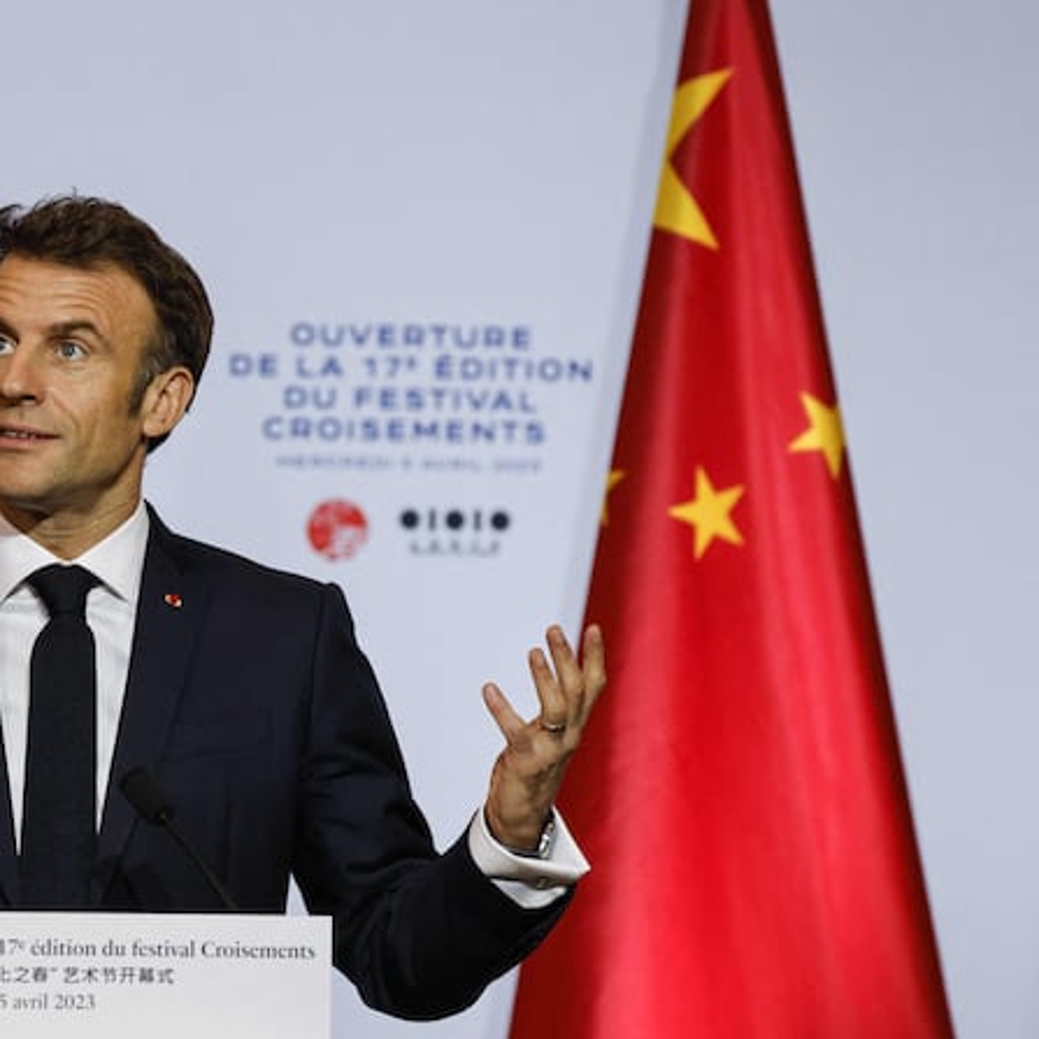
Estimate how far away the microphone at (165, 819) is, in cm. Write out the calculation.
Opposite edges: (126, 770), (231, 912)
Real size across the line of sight ≈ 11.6 cm
Size in pixels = √((231 − 126)² + (912 − 770)²) = 177 px
Focal length ≈ 8300 px
Distance = focal length × real size ÷ size in pixels = 8300 × 11.6 ÷ 177 = 544.0 cm
